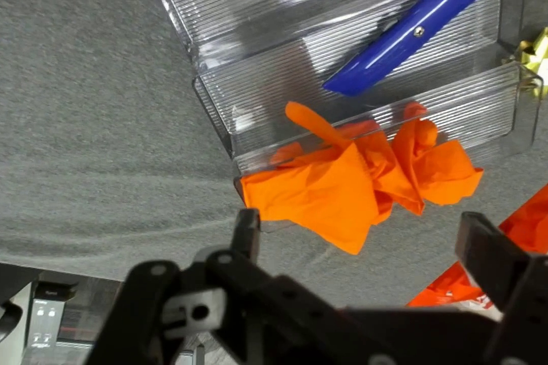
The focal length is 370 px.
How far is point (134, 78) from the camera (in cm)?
33.8
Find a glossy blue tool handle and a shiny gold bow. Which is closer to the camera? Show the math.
Glossy blue tool handle: pixel (399, 47), depth ≈ 29.6 cm
Shiny gold bow: pixel (545, 60), depth ≈ 33.7 cm
Depths: 29.6 < 33.7
Closer: glossy blue tool handle
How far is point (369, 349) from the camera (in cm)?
7.2
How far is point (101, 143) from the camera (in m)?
0.376
